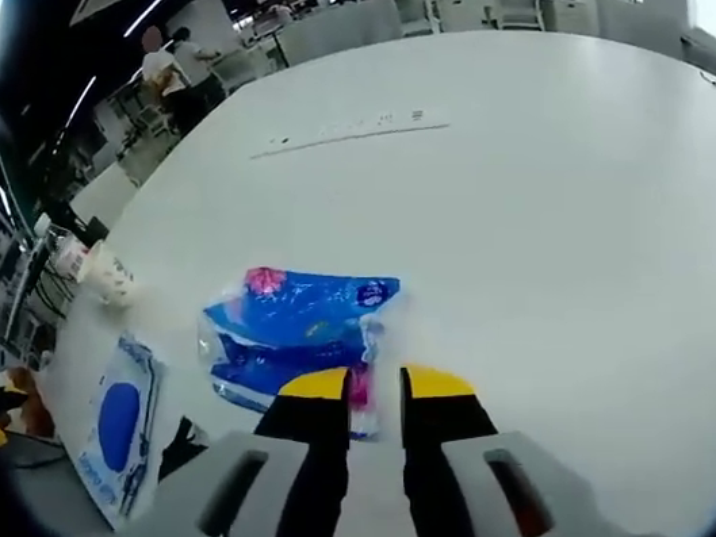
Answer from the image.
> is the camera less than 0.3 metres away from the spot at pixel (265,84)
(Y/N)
N
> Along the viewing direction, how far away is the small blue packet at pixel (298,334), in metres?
0.178 metres
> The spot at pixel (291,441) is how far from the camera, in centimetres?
6.3 centimetres
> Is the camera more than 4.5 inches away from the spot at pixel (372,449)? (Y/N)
Y
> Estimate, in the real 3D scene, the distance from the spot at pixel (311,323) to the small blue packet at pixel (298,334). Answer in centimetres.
1.1 centimetres
